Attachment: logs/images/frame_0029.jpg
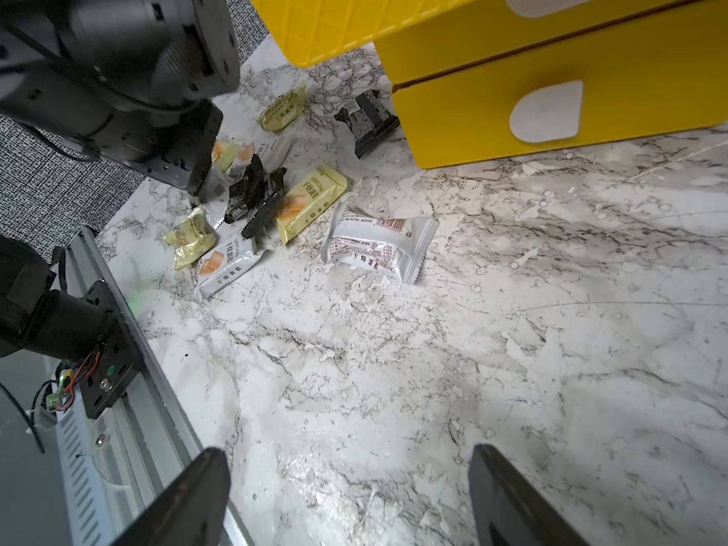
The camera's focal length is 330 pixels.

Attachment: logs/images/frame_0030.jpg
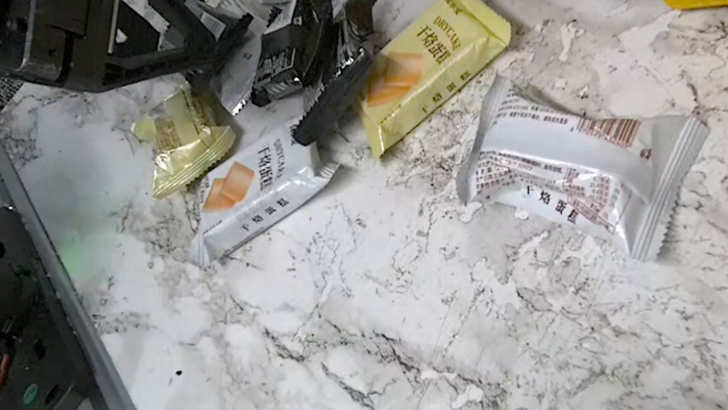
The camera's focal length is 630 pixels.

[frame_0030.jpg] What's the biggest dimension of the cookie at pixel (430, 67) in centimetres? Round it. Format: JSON {"answer_cm": 8}
